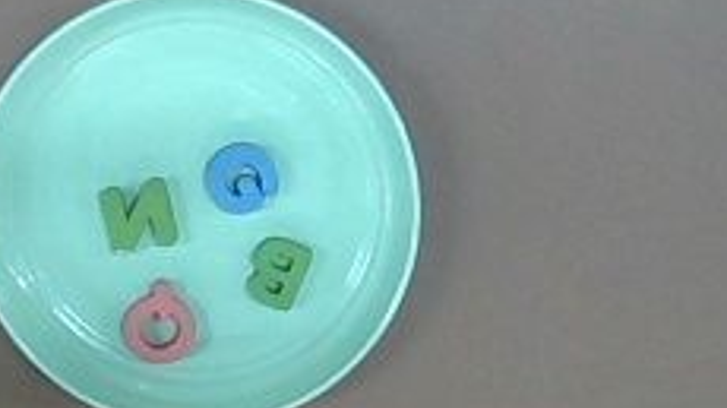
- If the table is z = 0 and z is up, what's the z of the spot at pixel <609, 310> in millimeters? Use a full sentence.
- Measured up from the table, the spot at pixel <609, 310> is at 0 mm.
